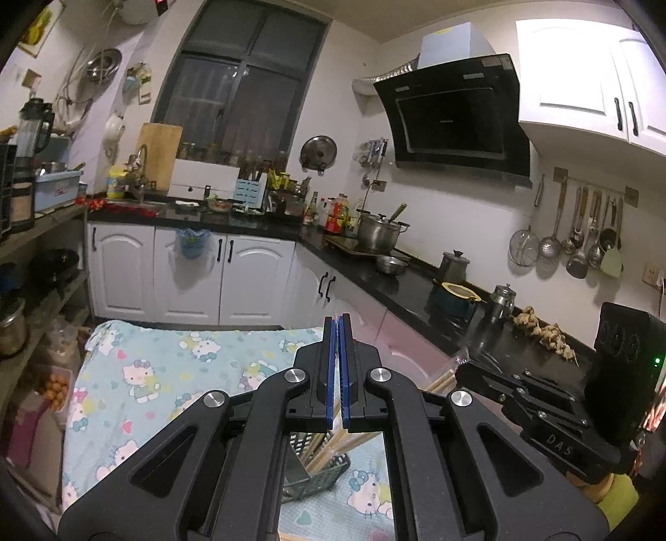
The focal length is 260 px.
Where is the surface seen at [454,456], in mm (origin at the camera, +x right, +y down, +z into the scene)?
(32, 50, 47)

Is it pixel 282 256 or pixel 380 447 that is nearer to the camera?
pixel 380 447

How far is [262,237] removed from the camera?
4.572 ft

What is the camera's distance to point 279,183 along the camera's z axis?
1773 mm

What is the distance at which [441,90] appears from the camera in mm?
930

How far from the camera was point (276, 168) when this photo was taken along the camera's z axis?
182.4cm

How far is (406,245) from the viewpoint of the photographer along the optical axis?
151.2cm

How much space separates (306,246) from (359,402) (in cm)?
132.1

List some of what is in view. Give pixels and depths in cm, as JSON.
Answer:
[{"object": "cartoon-print cloth", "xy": [167, 366], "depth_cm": 46.9}, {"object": "black counter", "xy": [396, 287], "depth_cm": 92.1}]

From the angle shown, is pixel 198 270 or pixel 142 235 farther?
pixel 198 270

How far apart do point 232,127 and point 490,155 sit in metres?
1.727

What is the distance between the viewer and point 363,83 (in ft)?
5.588

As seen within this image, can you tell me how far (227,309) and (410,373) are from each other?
1139 mm

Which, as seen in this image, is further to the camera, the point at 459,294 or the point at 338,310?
the point at 338,310

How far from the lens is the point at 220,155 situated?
162.9 cm

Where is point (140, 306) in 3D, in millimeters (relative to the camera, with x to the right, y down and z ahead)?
(-1099, 240, 1154)

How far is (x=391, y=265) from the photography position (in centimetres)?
104.0

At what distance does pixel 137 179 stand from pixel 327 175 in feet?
4.721
